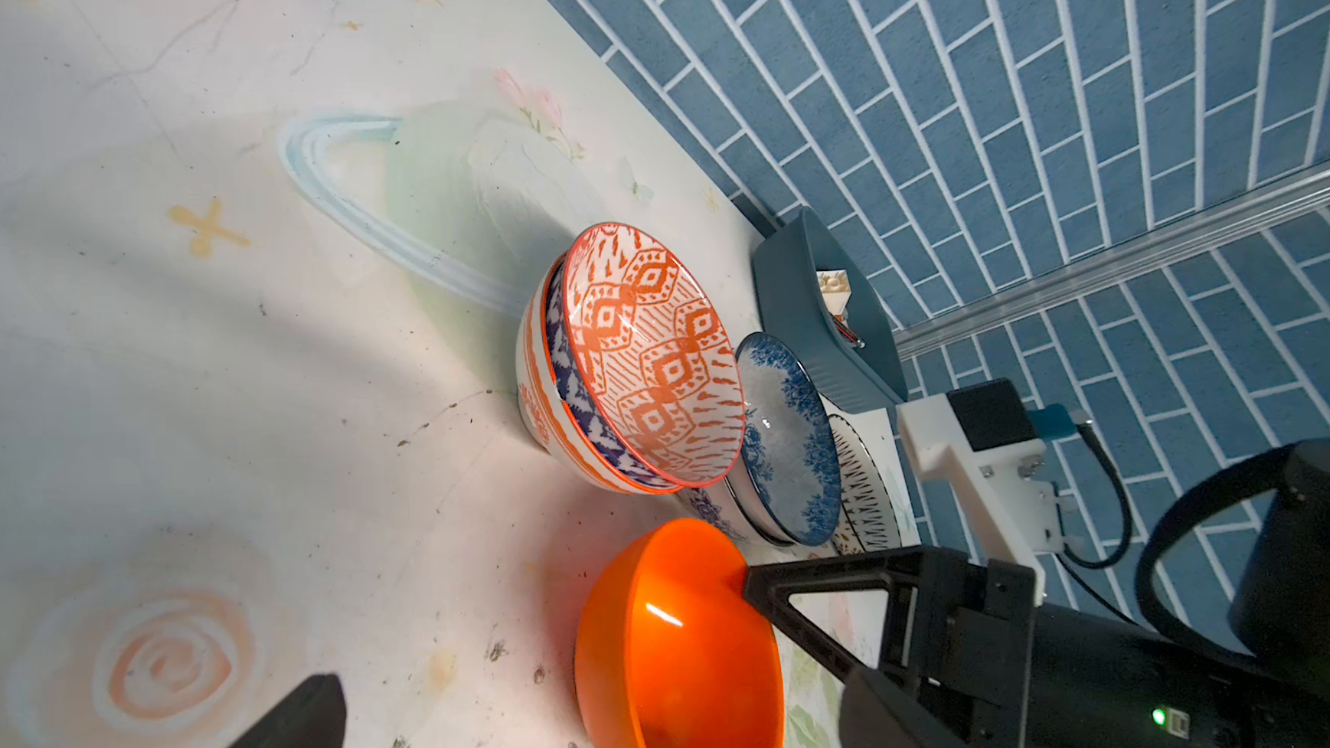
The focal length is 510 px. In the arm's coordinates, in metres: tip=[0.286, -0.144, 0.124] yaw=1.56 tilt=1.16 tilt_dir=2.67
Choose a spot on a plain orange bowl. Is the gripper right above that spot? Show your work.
Plain orange bowl: pixel (679, 685)
Going straight down, the gripper lands at: (335, 682)
Offset right in the image ≈ 0.161 m
Offset up in the image ≈ -0.001 m
Image right, in the arm's axes = (cos(yaw), sin(yaw)) = (cos(1.56), sin(1.56)) = (0.011, 1.000)
Image up, in the arm's axes = (-sin(yaw), cos(yaw)) = (-1.000, 0.011)
Move = offset right · image right + offset up · image up = 0.161 · (0.011, 1.000) + (-0.001) · (-1.000, 0.011) = (0.003, 0.161) m
Goal = tip + move = (0.286, -0.144) + (0.003, 0.161) = (0.289, 0.017) m
Length of the move = √(0.003² + 0.161²) = 0.161 m
Lined up (within 0.02 m)? 0.161 ≥ 0.02, so no
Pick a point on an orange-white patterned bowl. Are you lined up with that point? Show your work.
Orange-white patterned bowl: pixel (648, 338)
Going straight down, the gripper lands at: (335, 682)
Offset right in the image ≈ 0.113 m
Offset up in the image ≈ 0.154 m
Image right, in the arm's axes = (cos(yaw), sin(yaw)) = (cos(1.56), sin(1.56)) = (0.011, 1.000)
Image up, in the arm's axes = (-sin(yaw), cos(yaw)) = (-1.000, 0.011)
Move = offset right · image right + offset up · image up = 0.113 · (0.011, 1.000) + 0.154 · (-1.000, 0.011) = (-0.153, 0.115) m
Goal = tip + move = (0.286, -0.144) + (-0.153, 0.115) = (0.133, -0.029) m
Length of the move = √((-0.153)² + 0.115²) = 0.191 m
Lined up (within 0.02 m)? 0.191 ≥ 0.02, so no
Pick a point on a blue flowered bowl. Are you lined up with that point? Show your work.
Blue flowered bowl: pixel (792, 468)
Going straight down, the gripper lands at: (335, 682)
Offset right in the image ≈ 0.238 m
Offset up in the image ≈ 0.113 m
Image right, in the arm's axes = (cos(yaw), sin(yaw)) = (cos(1.56), sin(1.56)) = (0.011, 1.000)
Image up, in the arm's axes = (-sin(yaw), cos(yaw)) = (-1.000, 0.011)
Move = offset right · image right + offset up · image up = 0.238 · (0.011, 1.000) + 0.113 · (-1.000, 0.011) = (-0.110, 0.239) m
Goal = tip + move = (0.286, -0.144) + (-0.110, 0.239) = (0.176, 0.095) m
Length of the move = √((-0.110)² + 0.239²) = 0.263 m
Lined up (within 0.02 m)? 0.263 ≥ 0.02, so no
